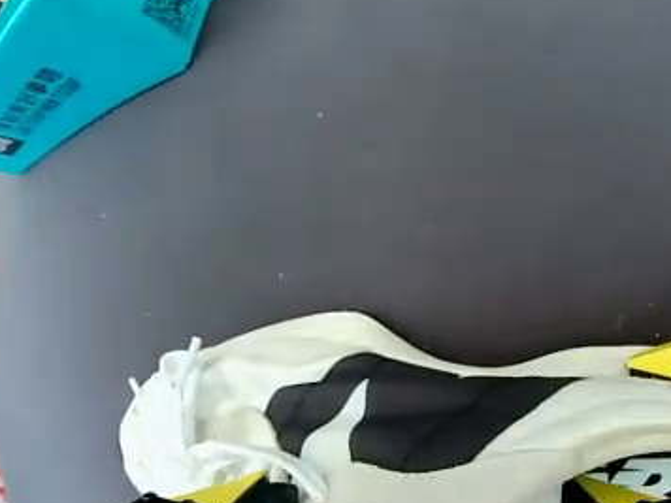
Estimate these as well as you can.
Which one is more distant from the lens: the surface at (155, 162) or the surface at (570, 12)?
the surface at (155, 162)

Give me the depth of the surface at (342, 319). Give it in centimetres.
around 16.5 cm

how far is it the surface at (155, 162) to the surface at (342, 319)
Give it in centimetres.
around 18.4 cm

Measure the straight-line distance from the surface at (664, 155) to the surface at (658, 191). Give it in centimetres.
around 1.8 cm

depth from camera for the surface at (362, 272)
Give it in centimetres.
around 17.9 cm

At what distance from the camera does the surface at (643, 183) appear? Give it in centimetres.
around 13.1 cm

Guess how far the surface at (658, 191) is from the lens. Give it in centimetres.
around 12.7 cm

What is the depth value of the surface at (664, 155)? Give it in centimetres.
around 12.8 cm

